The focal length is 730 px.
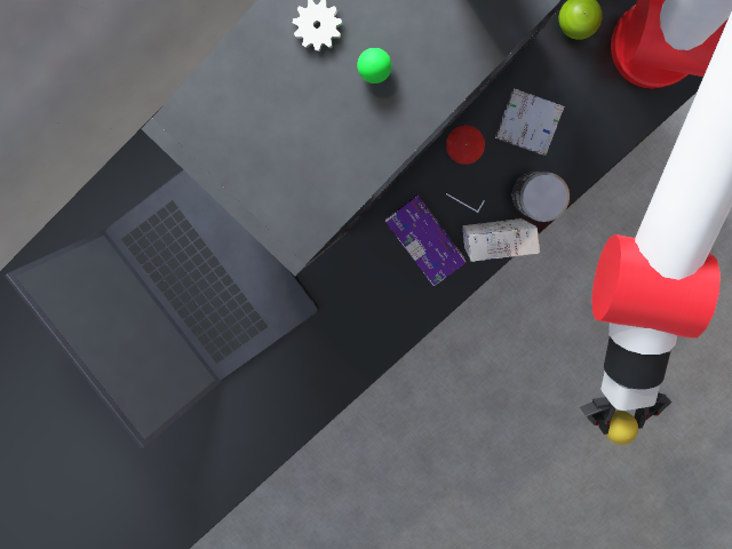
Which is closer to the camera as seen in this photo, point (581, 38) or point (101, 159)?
point (581, 38)

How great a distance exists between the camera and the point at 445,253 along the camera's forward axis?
1.143 m

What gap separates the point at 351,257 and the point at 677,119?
3.926 ft

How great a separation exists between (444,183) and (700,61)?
1.373 ft

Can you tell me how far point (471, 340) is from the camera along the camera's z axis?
2.088 m

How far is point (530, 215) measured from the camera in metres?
1.092

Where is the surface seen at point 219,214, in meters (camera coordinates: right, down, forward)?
(-0.244, -0.100, 1.227)

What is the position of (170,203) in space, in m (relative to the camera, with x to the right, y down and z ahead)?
(-0.323, -0.119, 1.230)

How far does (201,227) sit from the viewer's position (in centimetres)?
123.3

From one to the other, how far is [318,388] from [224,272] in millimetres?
254

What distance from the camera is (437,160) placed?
119.7 centimetres

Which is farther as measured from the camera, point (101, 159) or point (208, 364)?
point (101, 159)

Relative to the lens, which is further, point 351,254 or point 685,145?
point 351,254

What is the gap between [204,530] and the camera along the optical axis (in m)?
1.325

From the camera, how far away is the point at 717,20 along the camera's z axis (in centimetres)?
91.6

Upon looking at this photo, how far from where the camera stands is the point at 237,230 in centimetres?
122.9

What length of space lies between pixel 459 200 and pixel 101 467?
78.7 cm
